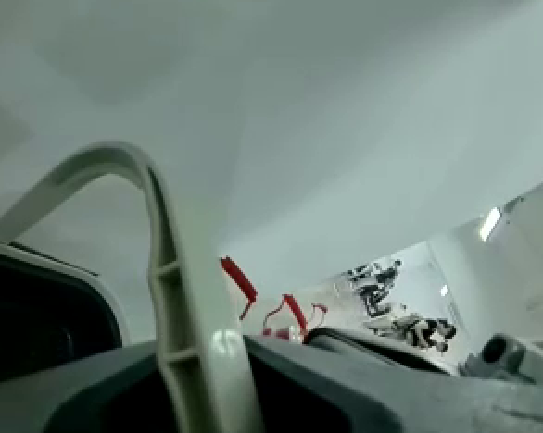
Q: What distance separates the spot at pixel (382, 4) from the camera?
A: 235 millimetres
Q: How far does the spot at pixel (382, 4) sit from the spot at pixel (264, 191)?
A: 298 millimetres
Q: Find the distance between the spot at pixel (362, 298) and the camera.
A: 5454 millimetres
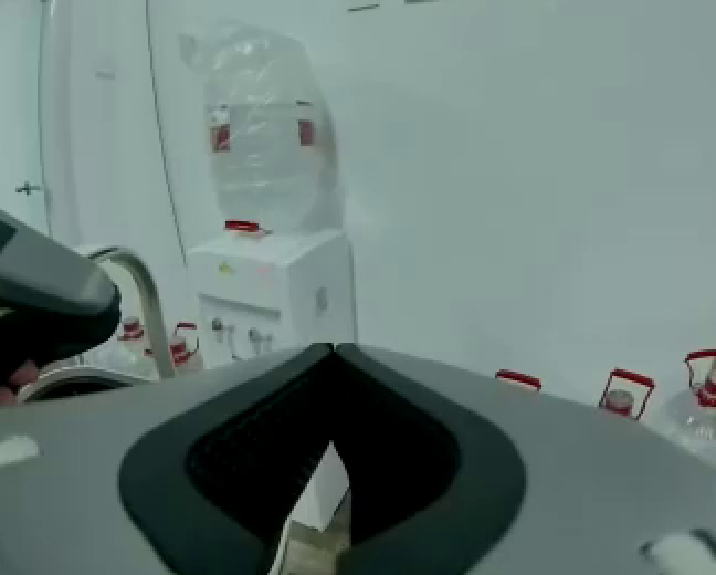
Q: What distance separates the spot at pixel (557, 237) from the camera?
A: 725 millimetres
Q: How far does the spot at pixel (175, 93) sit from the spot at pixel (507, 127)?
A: 1012 millimetres
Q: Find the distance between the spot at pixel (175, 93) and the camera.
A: 876 millimetres
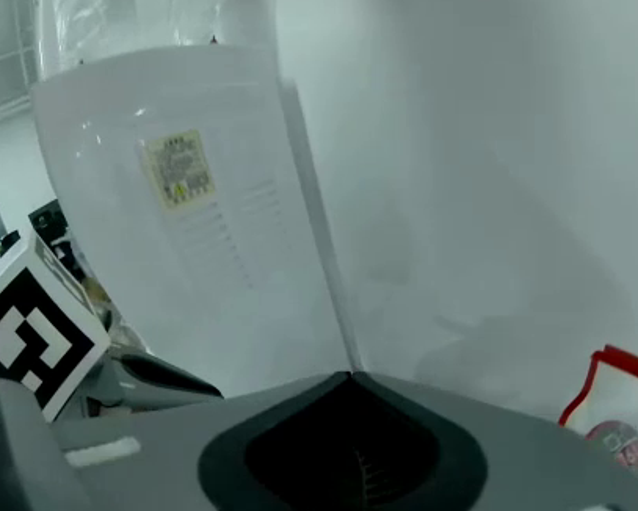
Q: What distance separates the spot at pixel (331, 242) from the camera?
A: 407 millimetres
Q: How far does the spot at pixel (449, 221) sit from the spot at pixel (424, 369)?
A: 342 millimetres
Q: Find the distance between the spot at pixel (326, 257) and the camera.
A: 406 millimetres
